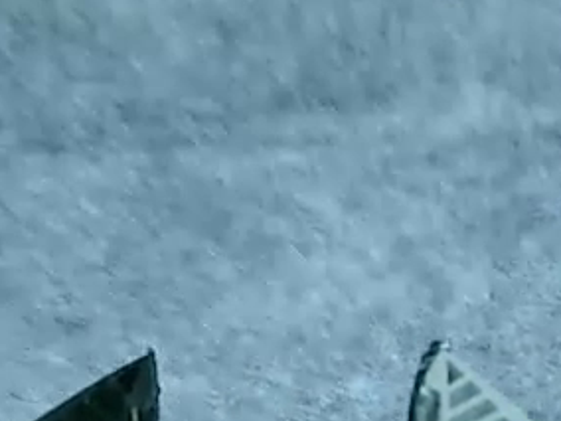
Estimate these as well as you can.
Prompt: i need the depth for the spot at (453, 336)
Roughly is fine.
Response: about 16 cm

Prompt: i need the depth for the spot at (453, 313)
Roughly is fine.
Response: about 16 cm

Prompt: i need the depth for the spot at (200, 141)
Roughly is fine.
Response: about 17 cm

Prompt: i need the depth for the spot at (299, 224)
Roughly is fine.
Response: about 16 cm

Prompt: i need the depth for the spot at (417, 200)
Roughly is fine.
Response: about 16 cm

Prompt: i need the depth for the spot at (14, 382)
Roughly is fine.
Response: about 18 cm

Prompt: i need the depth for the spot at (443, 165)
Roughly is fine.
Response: about 16 cm

